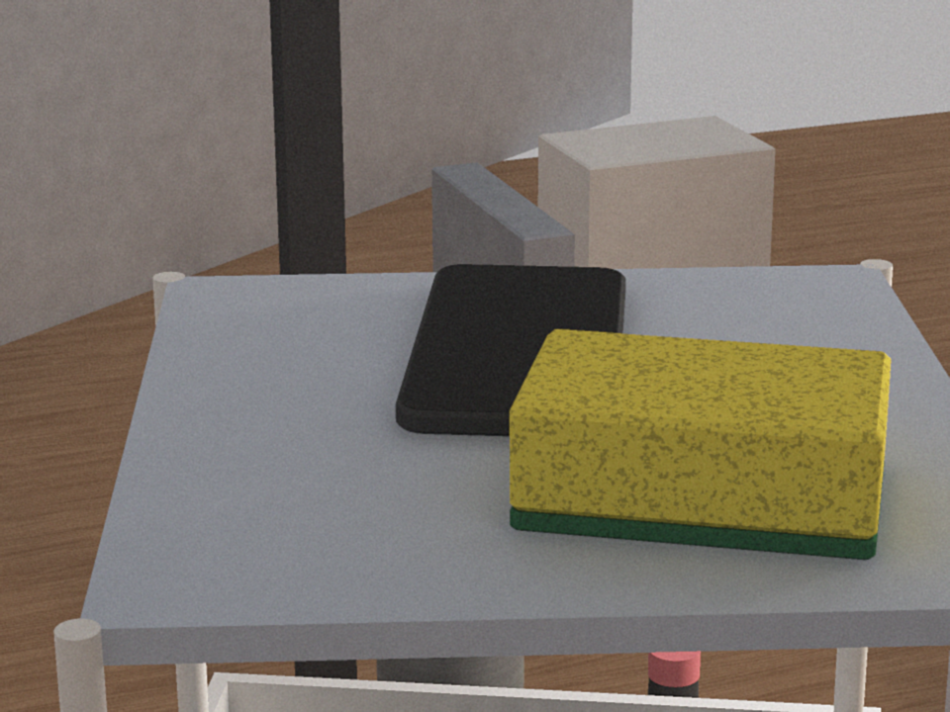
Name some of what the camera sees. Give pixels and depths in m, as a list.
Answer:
- phone (495,339): 0.774 m

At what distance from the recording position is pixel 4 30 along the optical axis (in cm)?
463.4

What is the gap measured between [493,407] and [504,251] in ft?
8.924

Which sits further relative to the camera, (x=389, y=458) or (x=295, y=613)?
(x=389, y=458)

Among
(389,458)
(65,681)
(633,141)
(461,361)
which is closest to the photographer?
(65,681)

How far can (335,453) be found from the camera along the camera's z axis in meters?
0.704

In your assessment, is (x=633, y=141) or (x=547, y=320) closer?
(x=547, y=320)

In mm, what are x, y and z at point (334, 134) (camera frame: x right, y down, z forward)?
(-179, -283, 2885)

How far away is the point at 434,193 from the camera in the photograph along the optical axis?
3701 mm

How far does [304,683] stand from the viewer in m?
1.290

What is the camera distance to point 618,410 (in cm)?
63.6

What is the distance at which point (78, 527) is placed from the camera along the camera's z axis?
3.976 metres

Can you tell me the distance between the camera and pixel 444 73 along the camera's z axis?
5.831 metres

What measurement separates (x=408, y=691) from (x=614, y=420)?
26.61 inches

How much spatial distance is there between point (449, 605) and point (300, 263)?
7.670 feet

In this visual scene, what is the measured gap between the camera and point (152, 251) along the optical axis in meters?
5.122

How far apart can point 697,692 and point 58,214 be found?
373.8cm

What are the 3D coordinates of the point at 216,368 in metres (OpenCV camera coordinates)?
(-0.089, 0.004, 0.772)
